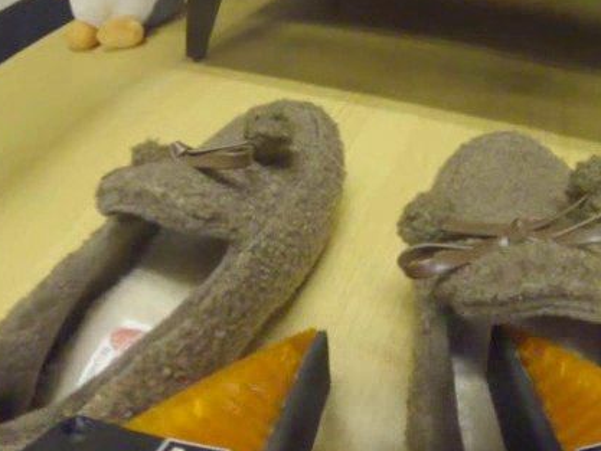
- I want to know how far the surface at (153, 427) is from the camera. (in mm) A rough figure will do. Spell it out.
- Ninety-seven millimetres
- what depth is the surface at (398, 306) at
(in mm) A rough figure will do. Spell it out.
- One hundred ninety-nine millimetres
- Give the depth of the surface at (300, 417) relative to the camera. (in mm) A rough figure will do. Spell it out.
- One hundred ten millimetres
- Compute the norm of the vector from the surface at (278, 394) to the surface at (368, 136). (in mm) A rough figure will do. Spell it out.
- Two hundred millimetres
